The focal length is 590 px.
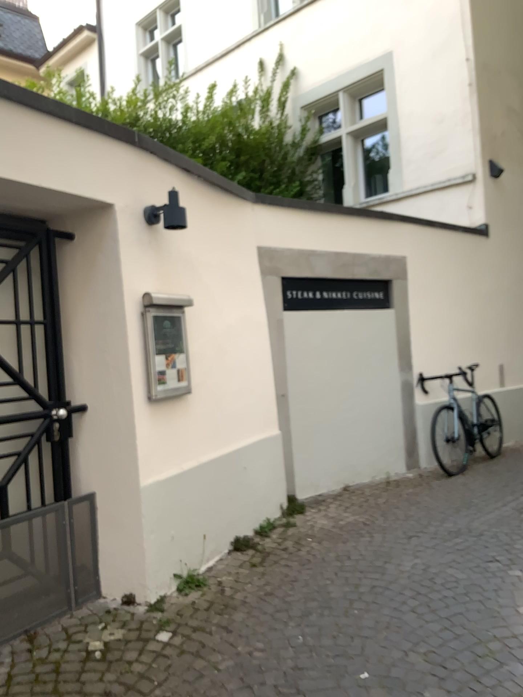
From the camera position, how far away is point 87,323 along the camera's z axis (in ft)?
10.5

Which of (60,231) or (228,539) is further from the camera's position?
(228,539)

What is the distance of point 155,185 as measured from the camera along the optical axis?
3414 millimetres

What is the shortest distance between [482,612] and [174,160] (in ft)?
10.1

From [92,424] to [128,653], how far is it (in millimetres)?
1159

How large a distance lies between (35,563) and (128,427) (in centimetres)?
80

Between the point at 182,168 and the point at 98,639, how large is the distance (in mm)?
2732

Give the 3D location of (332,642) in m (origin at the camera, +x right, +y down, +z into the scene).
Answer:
(0.32, 1.35, 2.67)

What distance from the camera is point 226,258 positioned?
4227 mm

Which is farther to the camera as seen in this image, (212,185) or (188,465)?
(212,185)

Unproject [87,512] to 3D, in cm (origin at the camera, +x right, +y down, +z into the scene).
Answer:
(-94, 89, 316)

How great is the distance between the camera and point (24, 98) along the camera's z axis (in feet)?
8.67

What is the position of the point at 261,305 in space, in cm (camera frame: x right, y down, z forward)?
(-1, -33, 469)

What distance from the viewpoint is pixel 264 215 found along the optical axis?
4711 millimetres

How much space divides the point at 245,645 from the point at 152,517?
0.81m

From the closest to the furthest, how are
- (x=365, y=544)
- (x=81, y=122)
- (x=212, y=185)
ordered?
1. (x=81, y=122)
2. (x=365, y=544)
3. (x=212, y=185)

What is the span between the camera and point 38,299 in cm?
313

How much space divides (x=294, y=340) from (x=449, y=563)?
87.1 inches

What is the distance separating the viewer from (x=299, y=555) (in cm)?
367

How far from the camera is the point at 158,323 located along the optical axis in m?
3.27

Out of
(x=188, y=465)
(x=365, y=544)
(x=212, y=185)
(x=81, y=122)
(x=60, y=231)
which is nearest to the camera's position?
(x=81, y=122)

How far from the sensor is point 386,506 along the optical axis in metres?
4.55

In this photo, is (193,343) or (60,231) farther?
(193,343)
